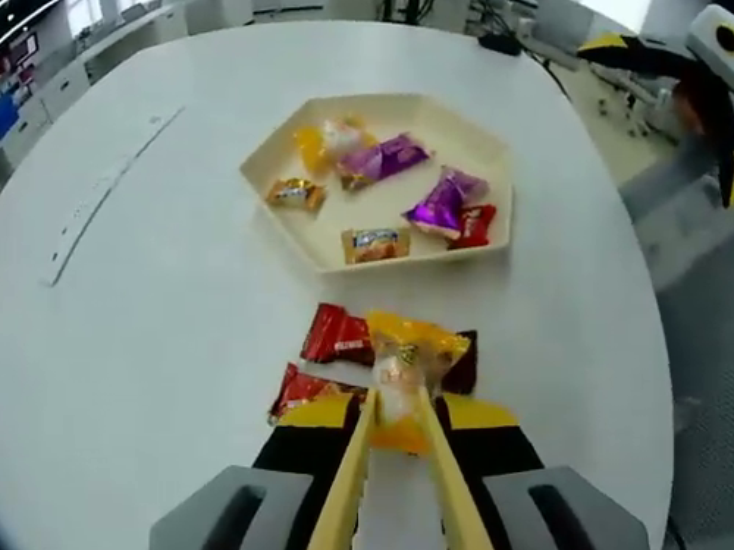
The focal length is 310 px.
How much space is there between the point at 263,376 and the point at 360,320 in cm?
6.8

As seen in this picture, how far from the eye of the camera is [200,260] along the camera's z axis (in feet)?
0.688

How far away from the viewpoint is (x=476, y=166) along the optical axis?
10.05 inches

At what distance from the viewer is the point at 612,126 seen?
185.2 centimetres

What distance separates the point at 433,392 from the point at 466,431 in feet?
0.196

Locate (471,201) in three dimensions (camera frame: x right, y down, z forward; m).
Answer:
(0.077, -0.054, 0.216)

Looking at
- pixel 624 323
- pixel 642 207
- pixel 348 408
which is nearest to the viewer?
pixel 348 408

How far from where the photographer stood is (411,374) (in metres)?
0.134

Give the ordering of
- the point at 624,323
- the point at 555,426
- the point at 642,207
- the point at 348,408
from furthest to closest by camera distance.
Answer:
the point at 642,207 → the point at 624,323 → the point at 555,426 → the point at 348,408

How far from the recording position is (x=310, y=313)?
0.191 meters

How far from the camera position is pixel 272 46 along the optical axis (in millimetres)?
451

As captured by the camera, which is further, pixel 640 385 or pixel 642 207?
pixel 642 207

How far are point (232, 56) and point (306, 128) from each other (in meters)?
0.391

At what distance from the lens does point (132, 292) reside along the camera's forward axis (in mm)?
194

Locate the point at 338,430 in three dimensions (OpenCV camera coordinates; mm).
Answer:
(-9, 46, 84)

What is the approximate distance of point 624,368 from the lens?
166 millimetres

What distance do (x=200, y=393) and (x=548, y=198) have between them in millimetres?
321

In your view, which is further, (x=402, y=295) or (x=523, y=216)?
(x=523, y=216)

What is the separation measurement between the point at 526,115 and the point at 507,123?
0.179 ft

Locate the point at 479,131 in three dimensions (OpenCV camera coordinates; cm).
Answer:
(10.0, -13.1, 24.7)

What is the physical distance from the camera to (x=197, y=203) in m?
0.239

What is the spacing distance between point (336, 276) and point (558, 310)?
6.28 inches

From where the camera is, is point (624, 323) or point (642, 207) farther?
point (642, 207)
